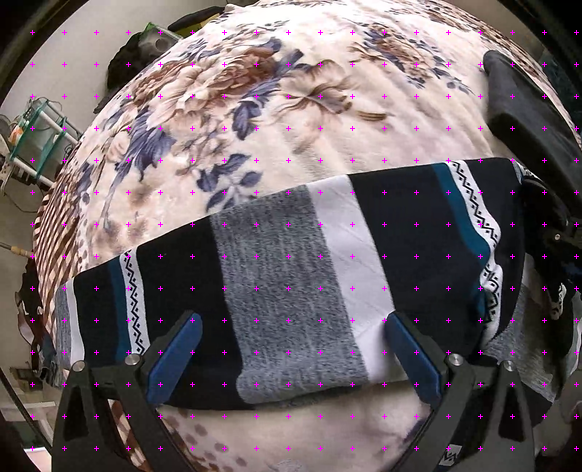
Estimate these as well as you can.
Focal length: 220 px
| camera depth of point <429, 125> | 0.170 m |
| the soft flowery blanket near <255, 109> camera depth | 0.198 m |
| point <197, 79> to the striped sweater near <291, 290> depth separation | 0.098 m |
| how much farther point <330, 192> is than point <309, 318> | 0.020 m |
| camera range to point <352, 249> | 0.134 m |
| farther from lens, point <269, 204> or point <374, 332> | point <269, 204> |
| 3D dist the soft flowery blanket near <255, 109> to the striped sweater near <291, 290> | 0.184 m |
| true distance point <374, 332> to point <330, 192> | 0.093 m |
